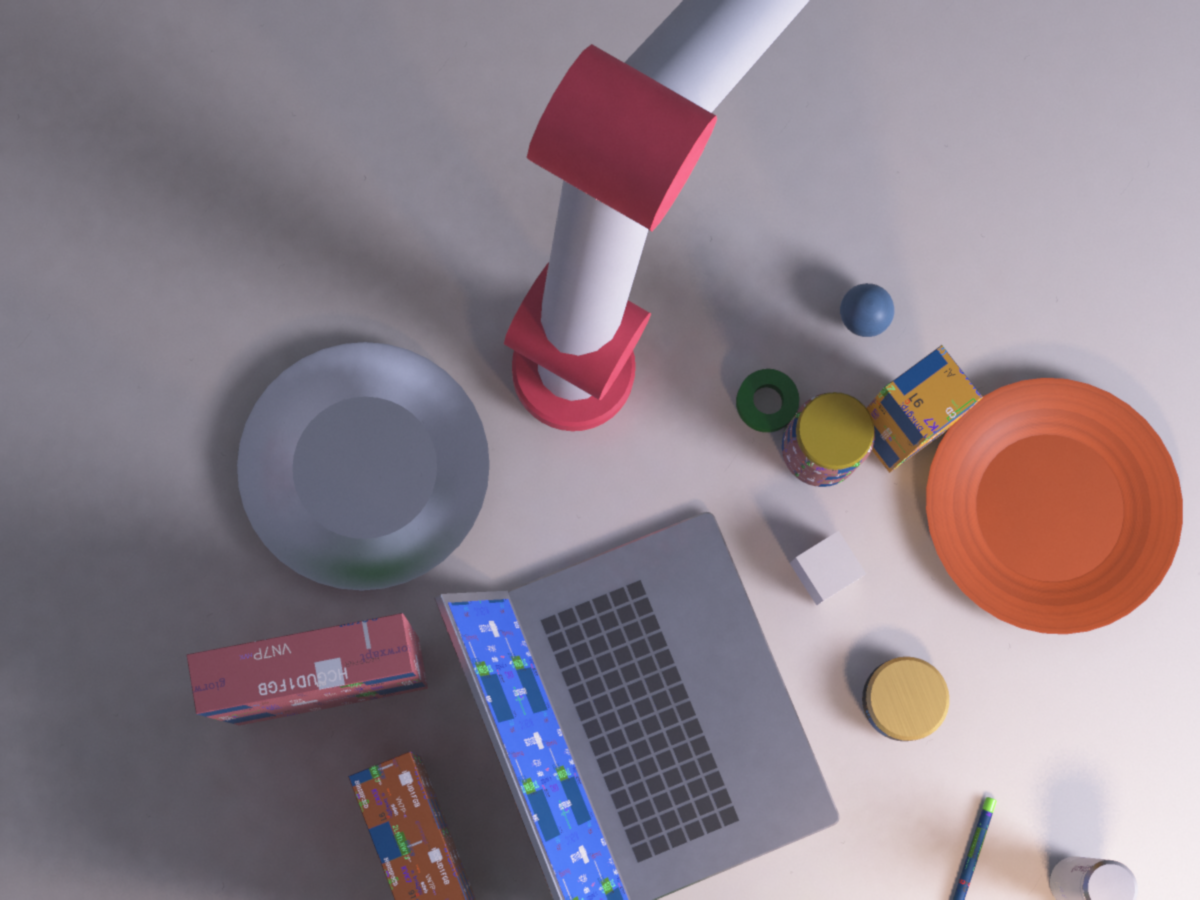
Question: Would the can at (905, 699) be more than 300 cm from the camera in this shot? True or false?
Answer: False.

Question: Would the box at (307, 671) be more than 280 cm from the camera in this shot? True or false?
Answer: False.

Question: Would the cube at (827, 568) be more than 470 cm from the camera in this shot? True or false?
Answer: False.

